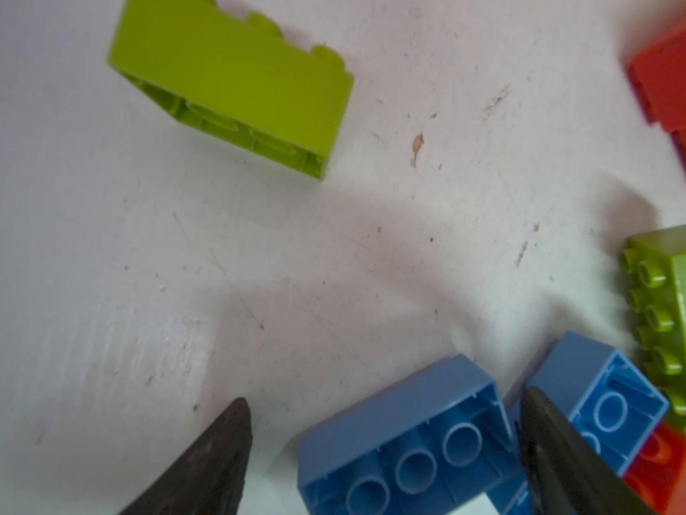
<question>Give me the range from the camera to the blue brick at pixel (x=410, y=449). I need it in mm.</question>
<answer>84 millimetres</answer>
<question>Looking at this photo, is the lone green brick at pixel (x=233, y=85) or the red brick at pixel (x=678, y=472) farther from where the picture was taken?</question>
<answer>The red brick</answer>
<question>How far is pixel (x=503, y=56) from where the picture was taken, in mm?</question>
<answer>100 millimetres</answer>
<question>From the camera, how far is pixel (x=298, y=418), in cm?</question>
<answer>10.4 centimetres</answer>
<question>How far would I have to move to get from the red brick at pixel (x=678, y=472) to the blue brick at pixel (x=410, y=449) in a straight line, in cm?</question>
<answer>9.3 centimetres</answer>
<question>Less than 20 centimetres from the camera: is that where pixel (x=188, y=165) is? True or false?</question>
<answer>True</answer>
